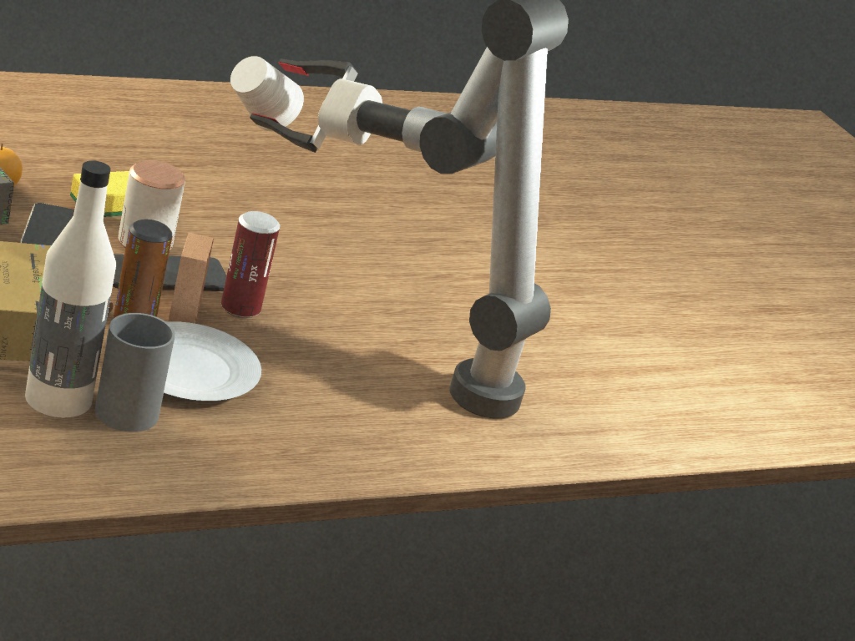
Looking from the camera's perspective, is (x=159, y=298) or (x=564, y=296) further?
(x=564, y=296)

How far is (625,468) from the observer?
215.2 centimetres

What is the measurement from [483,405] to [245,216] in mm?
384

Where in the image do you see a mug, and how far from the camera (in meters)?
(134,371), 1.924 meters

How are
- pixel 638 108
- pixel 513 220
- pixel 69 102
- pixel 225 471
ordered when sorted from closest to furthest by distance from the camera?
pixel 225 471 < pixel 513 220 < pixel 69 102 < pixel 638 108

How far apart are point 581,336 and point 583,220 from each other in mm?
377

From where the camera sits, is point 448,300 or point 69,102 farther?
point 69,102

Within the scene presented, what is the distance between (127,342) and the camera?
1911mm

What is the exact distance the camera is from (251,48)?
5115mm

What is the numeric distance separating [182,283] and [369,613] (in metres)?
1.063

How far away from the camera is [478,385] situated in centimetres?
216.9

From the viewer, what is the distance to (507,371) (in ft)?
7.098

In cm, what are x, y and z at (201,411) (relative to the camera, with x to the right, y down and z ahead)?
(-26.6, 10.8, 203.4)

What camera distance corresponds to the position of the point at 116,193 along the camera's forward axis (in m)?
2.372

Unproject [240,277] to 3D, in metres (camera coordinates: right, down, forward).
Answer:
(-0.239, -0.055, 2.205)

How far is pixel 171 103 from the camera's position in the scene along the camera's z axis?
9.012 ft

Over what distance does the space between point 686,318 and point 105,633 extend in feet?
3.562

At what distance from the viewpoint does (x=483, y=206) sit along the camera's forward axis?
270.2cm

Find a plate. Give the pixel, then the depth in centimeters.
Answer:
(209, 364), 211.9 centimeters
